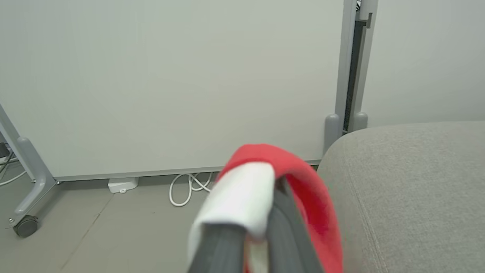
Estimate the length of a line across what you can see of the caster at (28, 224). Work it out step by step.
Real size ~ 7.2 cm
Edges: (17, 235), (36, 217)
Size in pixels = sqrt((36 - 17)**2 + (235 - 217)**2) = 26 px
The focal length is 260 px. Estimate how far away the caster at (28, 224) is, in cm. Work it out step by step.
Depth = focal length * real size / size in pixels = 260 * 7.2 / 26 = 72.0 cm
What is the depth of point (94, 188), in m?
0.920
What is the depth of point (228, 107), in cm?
72.2
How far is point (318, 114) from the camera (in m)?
0.738
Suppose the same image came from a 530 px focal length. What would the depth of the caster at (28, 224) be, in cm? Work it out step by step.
Depth = focal length * real size / size in pixels = 530 * 7.2 / 26 = 146.8 cm
